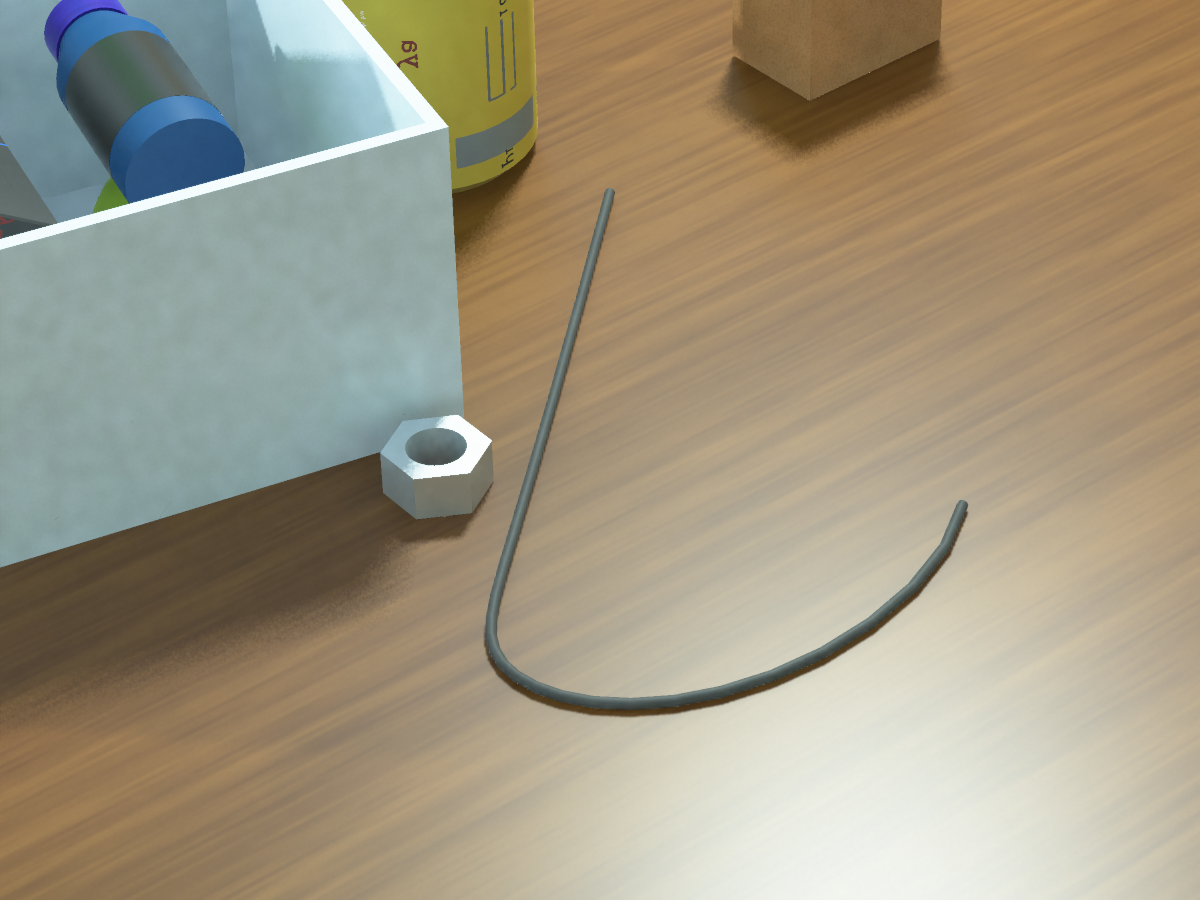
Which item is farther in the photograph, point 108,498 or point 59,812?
point 108,498

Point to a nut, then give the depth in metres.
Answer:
(437, 467), 1.206 metres

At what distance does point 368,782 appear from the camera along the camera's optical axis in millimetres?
1112

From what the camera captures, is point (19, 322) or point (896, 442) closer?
point (19, 322)

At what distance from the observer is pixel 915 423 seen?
1248 mm

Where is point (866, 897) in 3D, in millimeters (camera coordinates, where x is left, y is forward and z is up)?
(-77, 1068, -130)

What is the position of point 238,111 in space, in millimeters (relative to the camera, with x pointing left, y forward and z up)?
(135, 1377, 126)

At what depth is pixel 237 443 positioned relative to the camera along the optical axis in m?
1.21

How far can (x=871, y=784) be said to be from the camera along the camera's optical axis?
1.11 metres

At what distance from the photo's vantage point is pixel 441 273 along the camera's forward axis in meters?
1.21

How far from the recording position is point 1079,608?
1.17 metres

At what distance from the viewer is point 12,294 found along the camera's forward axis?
114.0 cm

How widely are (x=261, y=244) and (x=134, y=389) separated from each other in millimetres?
63

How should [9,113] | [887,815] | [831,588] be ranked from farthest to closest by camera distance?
[9,113] → [831,588] → [887,815]

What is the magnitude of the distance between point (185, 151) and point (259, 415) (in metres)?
0.09

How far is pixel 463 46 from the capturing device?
1322 mm

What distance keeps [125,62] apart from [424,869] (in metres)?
0.32

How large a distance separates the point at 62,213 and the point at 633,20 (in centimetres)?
25.0
